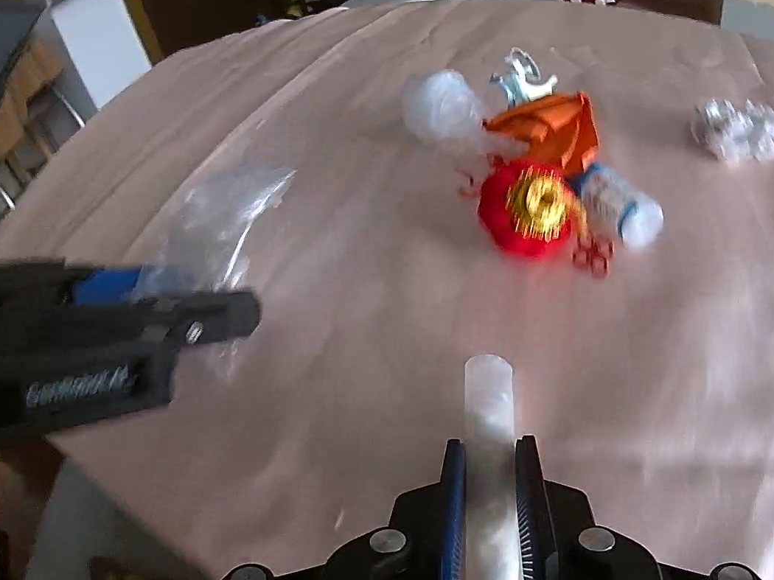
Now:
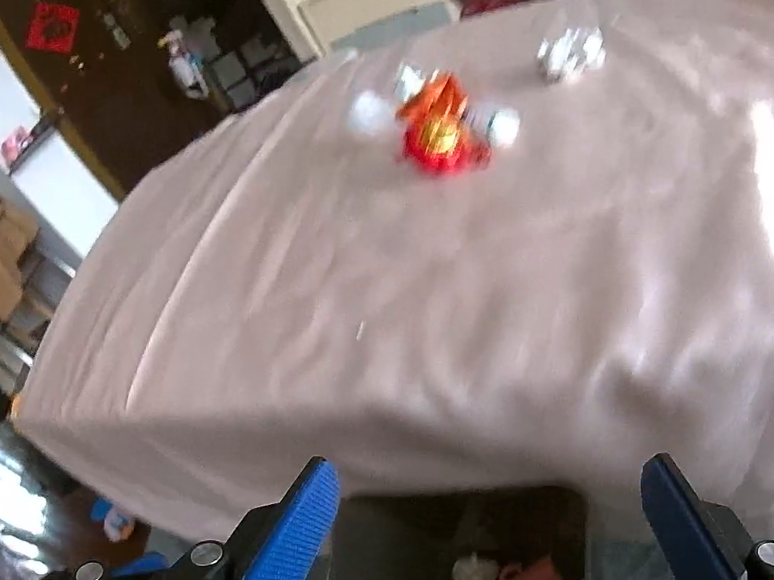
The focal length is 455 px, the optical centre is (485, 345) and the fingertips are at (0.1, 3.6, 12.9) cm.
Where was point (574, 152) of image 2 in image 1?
[724, 319]
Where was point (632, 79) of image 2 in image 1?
out of view
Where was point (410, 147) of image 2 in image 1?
[493, 201]
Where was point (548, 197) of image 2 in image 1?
[676, 397]
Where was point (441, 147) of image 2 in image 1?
[543, 223]
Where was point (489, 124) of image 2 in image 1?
[621, 217]
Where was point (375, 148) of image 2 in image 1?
[437, 155]
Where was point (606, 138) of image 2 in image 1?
[767, 313]
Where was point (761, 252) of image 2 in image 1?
out of view
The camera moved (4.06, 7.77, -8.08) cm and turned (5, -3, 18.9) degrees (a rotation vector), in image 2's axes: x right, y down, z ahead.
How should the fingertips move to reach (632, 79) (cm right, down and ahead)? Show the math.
Match in image 1: out of view, so can't triangulate
Depth by eye ≈ 25.7 cm
Right of the camera ≈ 9.9 cm
Down from the camera ≈ -17.9 cm
Offset = (right, down, depth) − fingertips = (9.9, -17.9, 25.7) − (0.1, 3.6, 12.9) = (9.8, -21.5, 12.8) cm
Is that point where the fingertips would close? no
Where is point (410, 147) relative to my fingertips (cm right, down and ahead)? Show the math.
Match in image 1: (493, 201)
Lens distortion: too large to triangulate
Depth by eye ≈ 24.0 cm
Right of the camera ≈ -4.3 cm
Down from the camera ≈ -11.3 cm
Offset = (right, down, depth) − fingertips = (-4.3, -11.3, 24.0) − (0.1, 3.6, 12.9) = (-4.4, -14.9, 11.1) cm
Is that point where the fingertips would close? no
